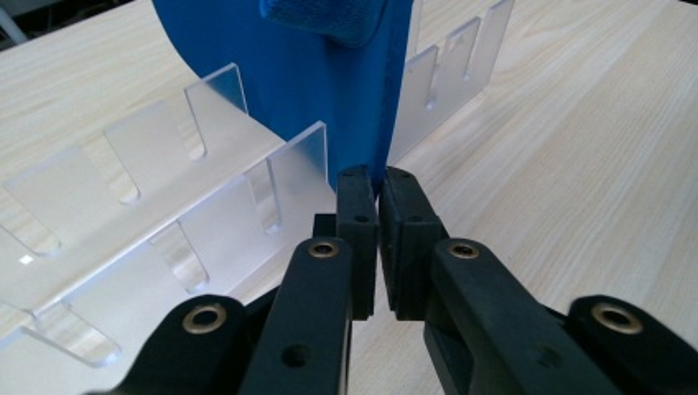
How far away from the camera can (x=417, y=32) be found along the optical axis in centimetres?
30.4

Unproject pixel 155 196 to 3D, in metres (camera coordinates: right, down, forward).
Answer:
(-0.102, -0.001, 0.188)

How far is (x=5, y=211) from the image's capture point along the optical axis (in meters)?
0.195

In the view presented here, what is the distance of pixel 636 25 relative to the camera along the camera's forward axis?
0.303 metres

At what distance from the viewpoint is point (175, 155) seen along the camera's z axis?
18.2cm

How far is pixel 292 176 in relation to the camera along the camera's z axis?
0.497ft

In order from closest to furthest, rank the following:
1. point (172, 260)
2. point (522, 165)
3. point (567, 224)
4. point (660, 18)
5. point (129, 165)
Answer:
point (172, 260), point (129, 165), point (567, 224), point (522, 165), point (660, 18)

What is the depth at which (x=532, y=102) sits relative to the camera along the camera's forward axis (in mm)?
249

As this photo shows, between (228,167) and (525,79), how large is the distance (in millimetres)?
221

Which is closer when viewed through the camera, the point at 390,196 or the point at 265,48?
the point at 390,196

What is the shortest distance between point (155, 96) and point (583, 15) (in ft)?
1.208

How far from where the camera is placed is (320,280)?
6.6 centimetres

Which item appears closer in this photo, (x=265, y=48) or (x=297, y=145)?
(x=297, y=145)

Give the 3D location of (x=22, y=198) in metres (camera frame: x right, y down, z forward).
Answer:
(-0.129, 0.000, 0.140)

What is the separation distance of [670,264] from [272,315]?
206 mm

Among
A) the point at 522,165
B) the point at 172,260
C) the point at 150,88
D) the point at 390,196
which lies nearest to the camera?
the point at 390,196

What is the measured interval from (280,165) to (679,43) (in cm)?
34.3

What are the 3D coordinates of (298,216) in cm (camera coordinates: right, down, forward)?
(-2.4, 0.9, 17.3)

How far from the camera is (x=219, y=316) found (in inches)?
2.39

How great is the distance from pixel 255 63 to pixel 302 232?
0.088 meters

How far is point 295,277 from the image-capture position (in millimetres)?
67

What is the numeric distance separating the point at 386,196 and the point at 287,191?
67 millimetres

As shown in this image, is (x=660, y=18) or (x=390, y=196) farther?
(x=660, y=18)
